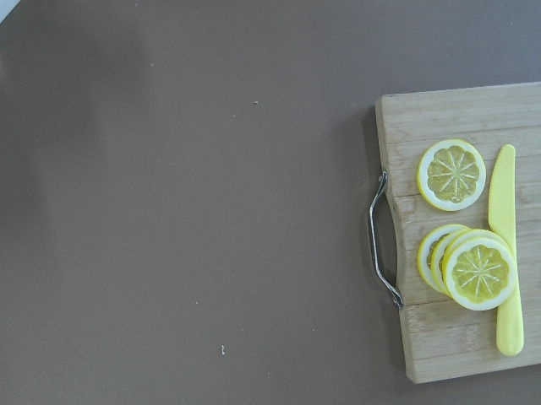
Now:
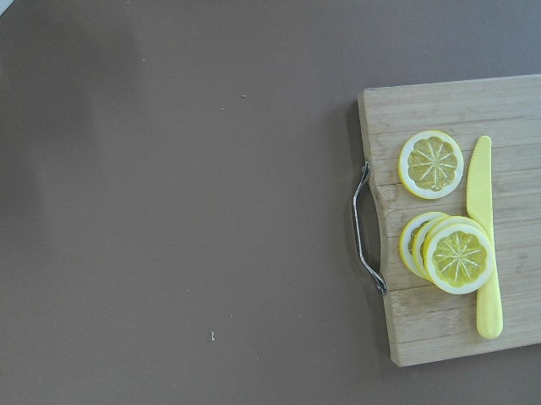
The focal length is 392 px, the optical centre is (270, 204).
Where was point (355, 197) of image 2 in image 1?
[371, 208]
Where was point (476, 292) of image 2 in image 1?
[497, 308]
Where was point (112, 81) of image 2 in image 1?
[121, 87]
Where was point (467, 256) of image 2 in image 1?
[488, 272]
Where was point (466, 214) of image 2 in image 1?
[487, 227]
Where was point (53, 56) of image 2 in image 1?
[60, 62]
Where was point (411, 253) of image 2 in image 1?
[429, 267]
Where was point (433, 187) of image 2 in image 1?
[453, 199]
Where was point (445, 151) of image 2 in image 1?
[466, 161]
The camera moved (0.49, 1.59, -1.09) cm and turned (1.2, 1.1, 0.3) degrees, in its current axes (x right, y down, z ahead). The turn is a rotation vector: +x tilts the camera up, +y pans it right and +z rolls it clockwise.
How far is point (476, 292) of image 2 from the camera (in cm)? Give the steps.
Match in image 1: (497, 308)
Lens distortion: small
With the camera's turn undone = (497, 308) rotated by (-1.2, -1.1, -0.3) degrees = (489, 314)
Shift in y = 314 - 292 = 22 px
Pixels from centre = 314 - 204 = 110 px
Depth = (focal length × move down - pixels from centre × move ahead) / shift = (392 × 1.59 - 110 × (-1.09)) / 22 = (623.28 - (-119.9)) / 22 = 743.18 / 22 = 33.8 cm
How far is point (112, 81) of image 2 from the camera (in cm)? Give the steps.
Match in image 1: (121, 87)
Lens distortion: small
With the camera's turn undone = (121, 87) rotated by (-1.2, -1.1, -0.3) degrees = (113, 96)
Shift in y = 96 - 81 = 15 px
Pixels from centre = 96 - 204 = -108 px
Depth = (focal length × move down - pixels from centre × move ahead) / shift = (392 × 1.59 - (-108) × (-1.09)) / 15 = (623.28 - 117.72) / 15 = 505.56 / 15 = 33.7 cm
